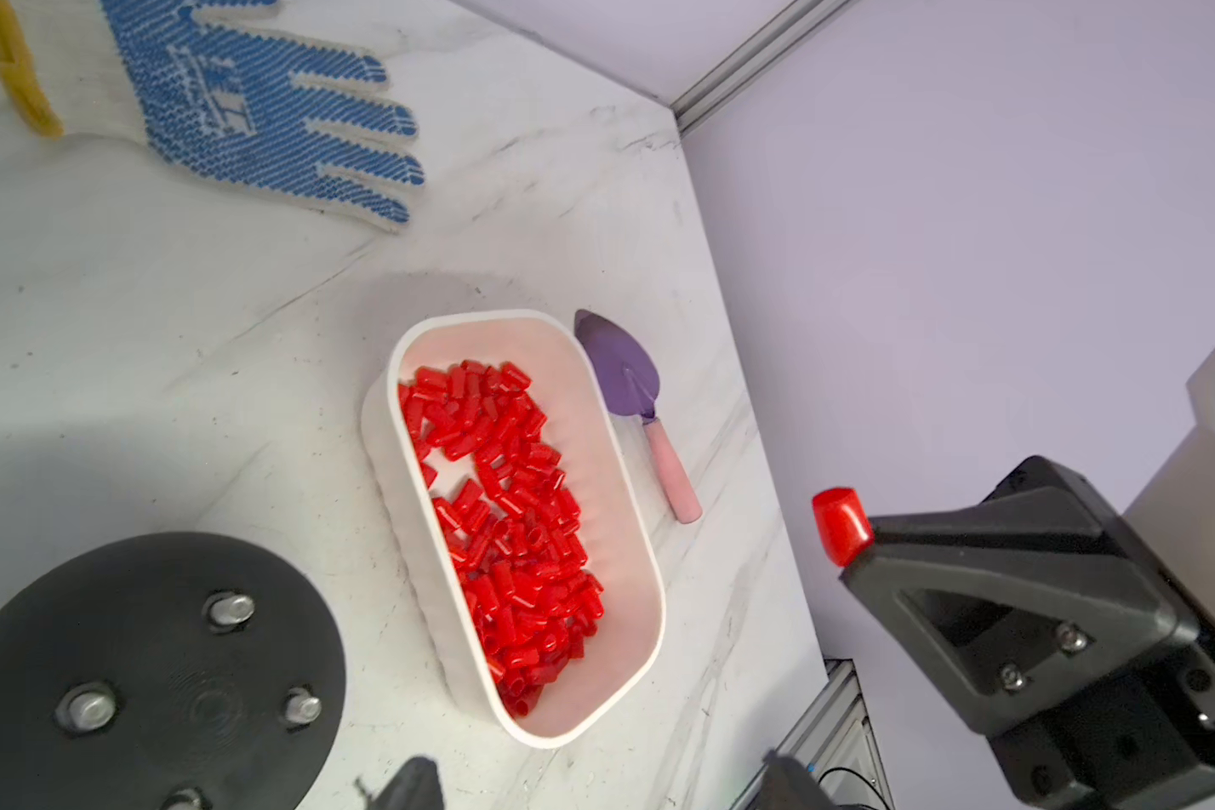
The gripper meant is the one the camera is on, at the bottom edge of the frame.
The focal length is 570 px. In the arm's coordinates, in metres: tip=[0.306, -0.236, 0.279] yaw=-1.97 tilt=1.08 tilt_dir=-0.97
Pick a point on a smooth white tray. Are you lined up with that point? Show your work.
Smooth white tray: at (605, 440)
Where the gripper would land, going straight down: (290, 744)
Error right in the picture ≈ 0.194 m
Error up in the picture ≈ 0.181 m
Picture right, in the arm's axes = (cos(yaw), sin(yaw)) = (cos(-1.97), sin(-1.97)) = (-0.389, -0.921)
Picture up, in the arm's axes = (-sin(yaw), cos(yaw)) = (0.921, -0.389)
Move = error right * picture right + error up * picture up = 0.194 * (-0.389, -0.921) + 0.181 * (0.921, -0.389) = (0.091, -0.249) m
Target = tip + move = (0.306, -0.236) + (0.091, -0.249) = (0.397, -0.485) m
Distance to move = sqrt(0.091^2 + (-0.249)^2) = 0.265 m
Lined up (within 0.02 m)? 0.265 >= 0.02, so no
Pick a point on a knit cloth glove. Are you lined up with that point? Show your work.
Knit cloth glove: at (231, 95)
Where the gripper would land, going straight down: (290, 744)
Error right in the picture ≈ -0.064 m
Error up in the picture ≈ 0.321 m
Picture right, in the arm's axes = (cos(yaw), sin(yaw)) = (cos(-1.97), sin(-1.97)) = (-0.389, -0.921)
Picture up, in the arm's axes = (-sin(yaw), cos(yaw)) = (0.921, -0.389)
Move = error right * picture right + error up * picture up = -0.064 * (-0.389, -0.921) + 0.321 * (0.921, -0.389) = (0.321, -0.066) m
Target = tip + move = (0.306, -0.236) + (0.321, -0.066) = (0.627, -0.302) m
Distance to move = sqrt(0.321^2 + (-0.066)^2) = 0.328 m
Lined up (within 0.02 m)? 0.328 >= 0.02, so no
